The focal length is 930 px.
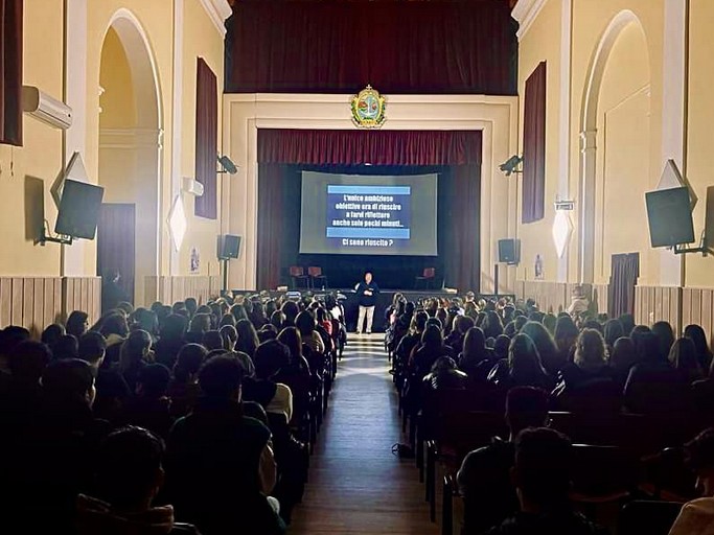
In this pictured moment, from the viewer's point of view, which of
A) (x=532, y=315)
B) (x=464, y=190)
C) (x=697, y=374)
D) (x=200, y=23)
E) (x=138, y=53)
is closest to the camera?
(x=697, y=374)

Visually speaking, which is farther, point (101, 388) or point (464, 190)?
point (464, 190)

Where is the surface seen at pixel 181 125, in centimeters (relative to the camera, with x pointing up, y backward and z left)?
(242, -1586, 300)

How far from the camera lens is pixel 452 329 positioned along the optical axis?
376 inches

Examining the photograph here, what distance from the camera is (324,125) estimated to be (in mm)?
20324

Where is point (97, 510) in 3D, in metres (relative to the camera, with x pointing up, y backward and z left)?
(-0.67, -2.56, 0.72)

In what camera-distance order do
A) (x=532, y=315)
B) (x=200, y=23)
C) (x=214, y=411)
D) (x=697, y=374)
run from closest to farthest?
1. (x=214, y=411)
2. (x=697, y=374)
3. (x=532, y=315)
4. (x=200, y=23)

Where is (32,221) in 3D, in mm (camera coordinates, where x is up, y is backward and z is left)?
(475, -9456, 3308)

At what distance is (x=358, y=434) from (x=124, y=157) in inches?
333

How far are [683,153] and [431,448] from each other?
6.21 meters

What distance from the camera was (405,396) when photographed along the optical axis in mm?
8612

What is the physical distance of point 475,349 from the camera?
23.1 ft

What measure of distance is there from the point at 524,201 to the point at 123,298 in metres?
8.83

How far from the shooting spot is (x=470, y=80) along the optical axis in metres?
20.0

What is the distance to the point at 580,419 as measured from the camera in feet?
15.6

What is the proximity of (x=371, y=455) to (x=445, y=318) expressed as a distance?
410 centimetres

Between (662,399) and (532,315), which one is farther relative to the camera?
(532,315)

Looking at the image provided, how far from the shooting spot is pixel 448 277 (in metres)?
22.7

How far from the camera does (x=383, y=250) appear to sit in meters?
22.0

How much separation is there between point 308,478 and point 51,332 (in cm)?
216

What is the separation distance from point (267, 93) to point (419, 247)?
17.1 ft

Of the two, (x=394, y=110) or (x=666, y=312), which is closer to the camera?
(x=666, y=312)

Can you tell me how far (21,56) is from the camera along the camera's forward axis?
27.9 feet
